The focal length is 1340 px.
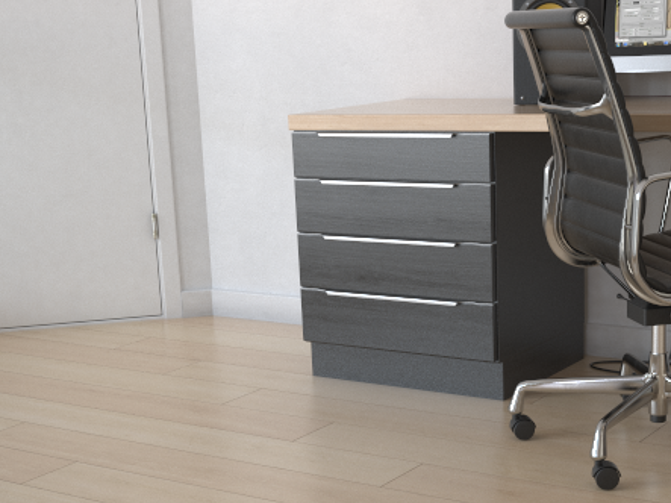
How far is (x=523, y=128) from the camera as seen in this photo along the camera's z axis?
10.9 feet

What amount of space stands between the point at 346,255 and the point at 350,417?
48 centimetres

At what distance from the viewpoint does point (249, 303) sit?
468 centimetres

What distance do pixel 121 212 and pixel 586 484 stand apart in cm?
232

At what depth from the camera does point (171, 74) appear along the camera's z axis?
4648 mm

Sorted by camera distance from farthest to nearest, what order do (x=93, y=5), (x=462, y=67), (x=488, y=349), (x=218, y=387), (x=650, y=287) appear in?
(x=93, y=5), (x=462, y=67), (x=218, y=387), (x=488, y=349), (x=650, y=287)

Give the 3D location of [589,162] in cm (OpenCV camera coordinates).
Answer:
(57, -20, 301)

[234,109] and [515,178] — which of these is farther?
[234,109]

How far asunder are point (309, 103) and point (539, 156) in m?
1.05

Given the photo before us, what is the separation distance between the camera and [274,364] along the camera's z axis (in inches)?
159

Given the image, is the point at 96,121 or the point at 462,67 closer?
the point at 462,67

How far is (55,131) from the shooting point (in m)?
4.61

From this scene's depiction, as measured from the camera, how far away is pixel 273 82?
448cm

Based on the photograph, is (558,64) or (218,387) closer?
(558,64)

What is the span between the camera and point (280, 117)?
4.49 meters

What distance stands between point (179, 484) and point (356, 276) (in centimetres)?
92

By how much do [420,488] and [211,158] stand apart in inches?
81.8

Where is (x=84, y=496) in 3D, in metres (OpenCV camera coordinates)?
(-0.56, 0.54, 2.94)

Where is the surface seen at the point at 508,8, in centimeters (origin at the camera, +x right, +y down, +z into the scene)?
(50, -70, 395)

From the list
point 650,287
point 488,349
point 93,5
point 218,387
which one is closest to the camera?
point 650,287

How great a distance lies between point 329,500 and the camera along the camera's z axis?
283cm

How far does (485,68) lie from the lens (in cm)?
402

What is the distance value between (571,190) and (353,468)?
0.82 metres
